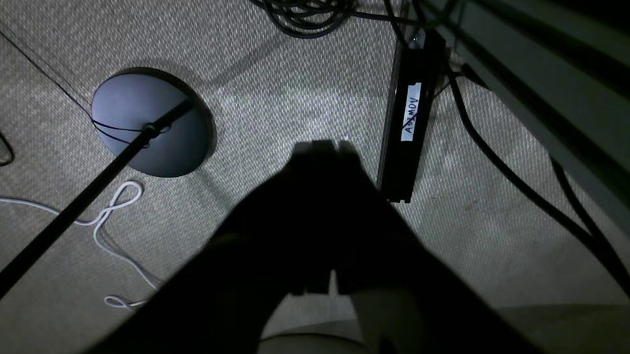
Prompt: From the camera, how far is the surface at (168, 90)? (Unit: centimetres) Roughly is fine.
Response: 69cm

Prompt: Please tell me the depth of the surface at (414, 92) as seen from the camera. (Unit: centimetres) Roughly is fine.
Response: 61cm

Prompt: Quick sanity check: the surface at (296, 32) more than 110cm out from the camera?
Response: No

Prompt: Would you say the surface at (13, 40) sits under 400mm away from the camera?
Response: No

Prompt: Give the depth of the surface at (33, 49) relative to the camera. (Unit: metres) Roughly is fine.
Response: 0.68m

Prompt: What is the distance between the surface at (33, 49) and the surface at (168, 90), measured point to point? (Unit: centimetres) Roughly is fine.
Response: 26cm

